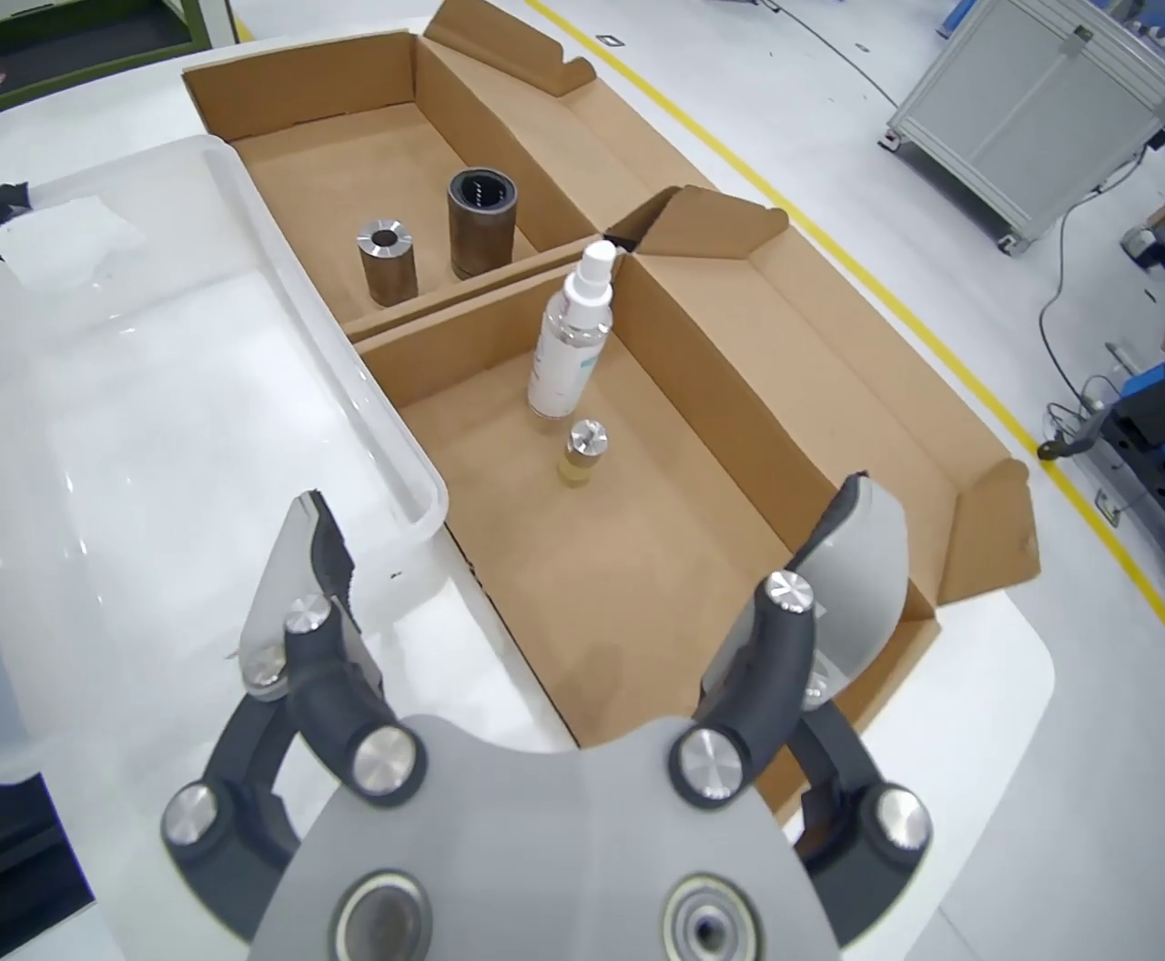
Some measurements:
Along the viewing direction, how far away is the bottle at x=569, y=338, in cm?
25.3 centimeters.

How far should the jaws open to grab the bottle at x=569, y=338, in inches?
1.6 inches.

